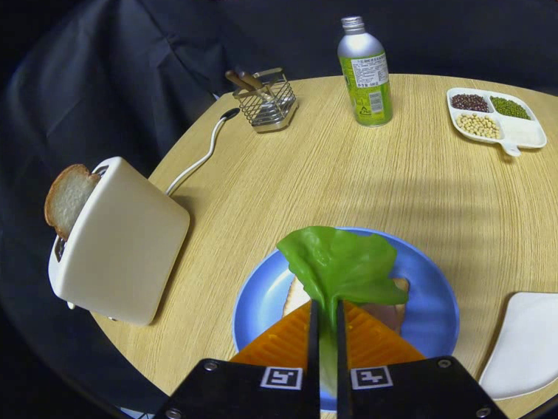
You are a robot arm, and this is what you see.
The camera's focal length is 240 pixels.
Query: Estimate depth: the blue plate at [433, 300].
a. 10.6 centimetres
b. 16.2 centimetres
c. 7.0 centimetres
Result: b
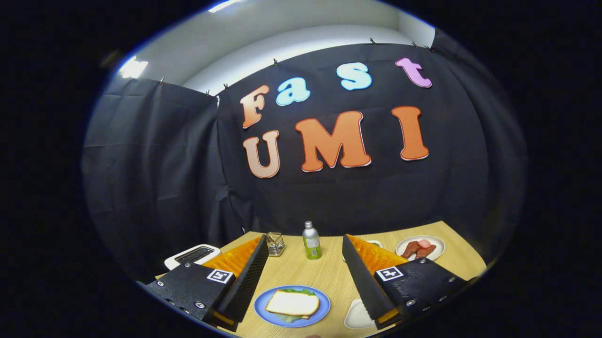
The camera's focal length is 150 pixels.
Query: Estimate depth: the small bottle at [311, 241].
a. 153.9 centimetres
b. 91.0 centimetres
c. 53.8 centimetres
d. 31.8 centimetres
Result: c
